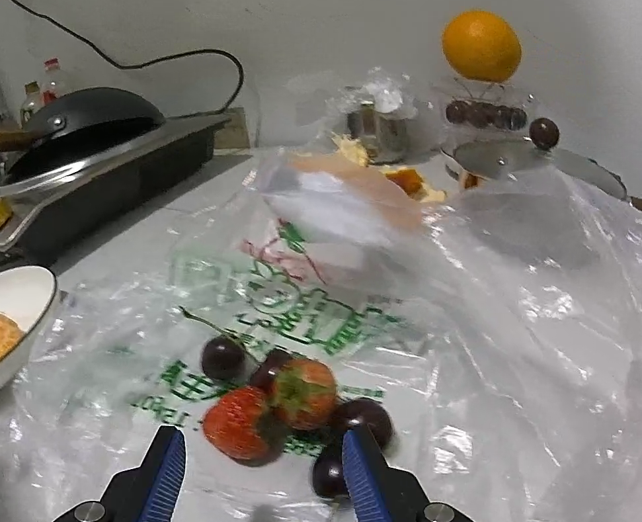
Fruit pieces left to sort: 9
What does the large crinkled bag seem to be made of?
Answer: Clear plastic
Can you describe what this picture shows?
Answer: A gripper is held over strawberries and dark cherries on a clear plastic bag with green printing, with an orange, cookware and other kitchen items behind.
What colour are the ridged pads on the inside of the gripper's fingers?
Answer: Blue
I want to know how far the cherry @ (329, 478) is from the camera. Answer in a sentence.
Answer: It's about 141 mm away.
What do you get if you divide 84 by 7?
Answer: 84 divided by 7 is 12.
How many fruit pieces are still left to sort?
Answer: There are 9 fruit pieces left to sort.
